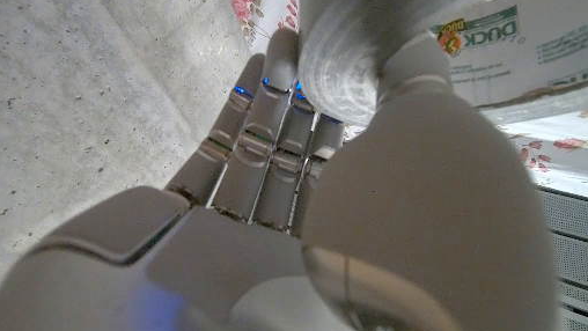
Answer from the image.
> How far back from the spot at pixel <28, 159> is the spot at pixel <178, 36> along the optical axis? Answer in a sentence.
Relative to the spot at pixel <28, 159>, the spot at pixel <178, 36> is further back by 18.5 cm.
> What depth does the camera see the spot at pixel <269, 12> at? Answer in a sentence.
The distance from the camera to the spot at pixel <269, 12> comes out to 52.6 cm.
> Depth reading at the spot at pixel <60, 192>? Tell me briefly.
The spot at pixel <60, 192> sits 41.7 cm from the camera.
> Checking: how far is the spot at pixel <178, 36> from the spot at pixel <60, 192>? Answer in a sentence.
The distance from the spot at pixel <178, 36> to the spot at pixel <60, 192> is 37.2 cm.
> Which has the lower depth value, the spot at pixel <221, 159> or the spot at pixel <23, 248>? Answer in a sentence.
The spot at pixel <221, 159> and the spot at pixel <23, 248> differ in depth, and the closer of them is the spot at pixel <221, 159>.
> dist the spot at pixel <28, 159> to the spot at pixel <269, 12>? Answer in a sentence.
Between the spot at pixel <28, 159> and the spot at pixel <269, 12>, the distance is 48.9 cm.
> how far away is the spot at pixel <58, 215> from the camera in this shot
Tell me briefly.
The depth of the spot at pixel <58, 215> is 42.1 cm.
